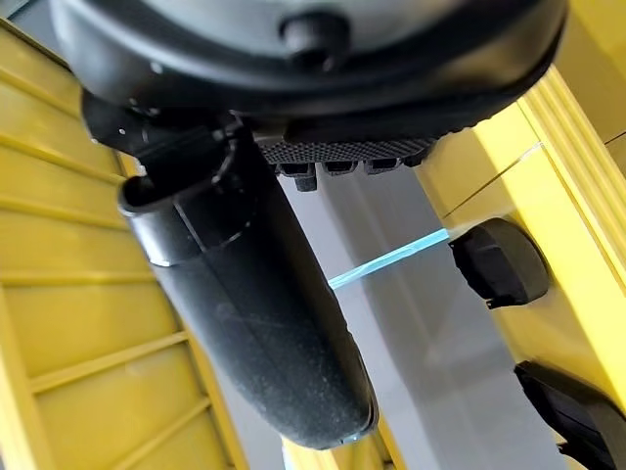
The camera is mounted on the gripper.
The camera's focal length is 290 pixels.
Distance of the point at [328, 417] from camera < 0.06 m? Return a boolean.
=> false
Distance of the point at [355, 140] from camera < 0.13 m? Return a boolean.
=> true
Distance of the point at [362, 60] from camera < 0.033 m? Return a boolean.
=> false
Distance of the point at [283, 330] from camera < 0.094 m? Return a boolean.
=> true
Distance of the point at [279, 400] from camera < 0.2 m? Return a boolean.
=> true
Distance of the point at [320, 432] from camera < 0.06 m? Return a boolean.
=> false
